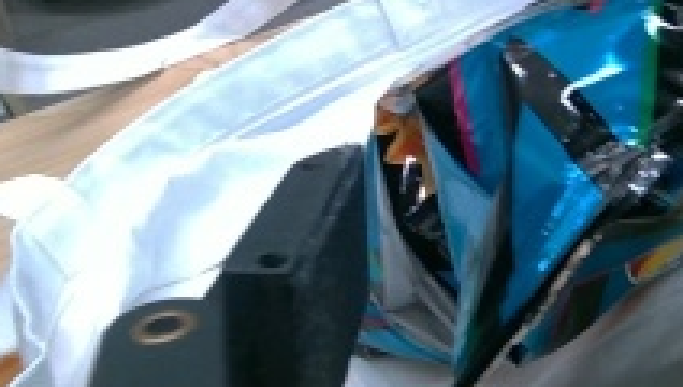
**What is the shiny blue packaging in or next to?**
The shiny blue packaging is next to the white fabric bag.

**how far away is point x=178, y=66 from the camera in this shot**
44.5cm

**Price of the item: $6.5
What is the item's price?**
$6.5

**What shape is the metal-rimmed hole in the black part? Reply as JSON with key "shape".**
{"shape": "round"}

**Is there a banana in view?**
No, no banana.

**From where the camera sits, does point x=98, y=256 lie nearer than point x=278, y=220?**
No

